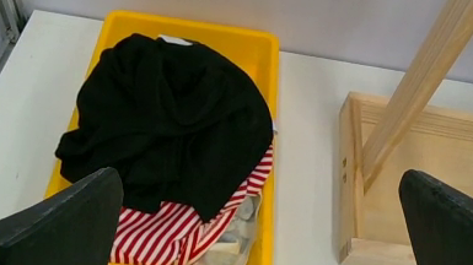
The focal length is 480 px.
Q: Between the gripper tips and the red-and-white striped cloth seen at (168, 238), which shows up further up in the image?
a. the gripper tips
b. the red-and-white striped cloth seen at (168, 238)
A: a
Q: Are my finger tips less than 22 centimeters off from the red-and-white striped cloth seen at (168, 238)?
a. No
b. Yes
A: a
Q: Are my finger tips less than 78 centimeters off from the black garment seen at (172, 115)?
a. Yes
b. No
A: a
